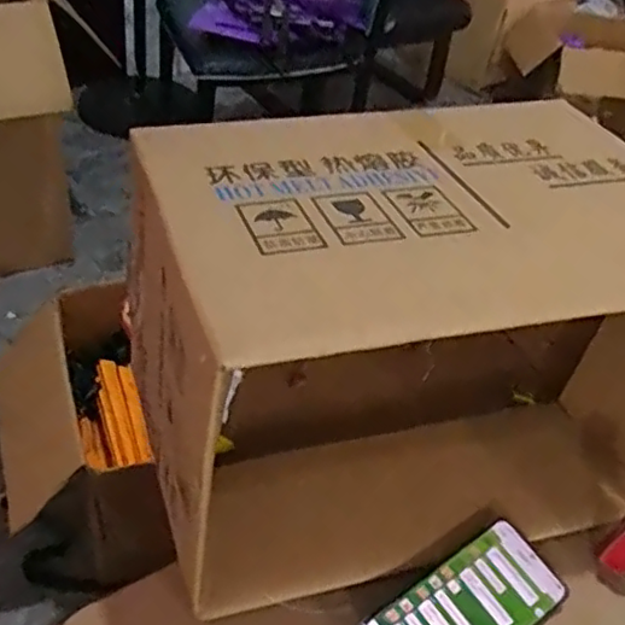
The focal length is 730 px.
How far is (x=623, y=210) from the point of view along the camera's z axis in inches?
21.99

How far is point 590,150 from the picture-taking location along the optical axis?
622mm

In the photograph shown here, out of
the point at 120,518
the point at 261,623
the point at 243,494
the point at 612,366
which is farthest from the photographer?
the point at 120,518

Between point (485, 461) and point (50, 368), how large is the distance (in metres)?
1.18

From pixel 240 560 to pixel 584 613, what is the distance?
27.5 centimetres

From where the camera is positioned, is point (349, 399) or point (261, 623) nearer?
point (261, 623)

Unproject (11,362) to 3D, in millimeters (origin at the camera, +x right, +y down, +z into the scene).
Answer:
(-653, 110, 1530)

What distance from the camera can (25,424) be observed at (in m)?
1.51

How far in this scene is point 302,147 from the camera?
1.897 feet

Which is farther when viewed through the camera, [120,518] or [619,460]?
[120,518]

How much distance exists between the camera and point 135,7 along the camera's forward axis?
236.0cm

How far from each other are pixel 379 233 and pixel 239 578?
0.28 meters

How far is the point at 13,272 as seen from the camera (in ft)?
6.02

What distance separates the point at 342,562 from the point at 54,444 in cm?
105.9

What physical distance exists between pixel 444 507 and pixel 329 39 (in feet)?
5.41

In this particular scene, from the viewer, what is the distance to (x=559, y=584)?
0.57m

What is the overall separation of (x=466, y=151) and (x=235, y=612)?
1.307ft

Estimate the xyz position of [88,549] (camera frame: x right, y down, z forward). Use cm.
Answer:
(-40.8, 43.3, 127.5)

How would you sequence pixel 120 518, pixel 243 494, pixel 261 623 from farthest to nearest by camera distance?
pixel 120 518
pixel 243 494
pixel 261 623

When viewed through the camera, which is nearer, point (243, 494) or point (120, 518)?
point (243, 494)

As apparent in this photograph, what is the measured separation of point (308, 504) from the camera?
0.58m

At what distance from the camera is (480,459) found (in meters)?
0.63

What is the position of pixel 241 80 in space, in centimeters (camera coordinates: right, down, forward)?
(-18.8, -59.7, 192.9)
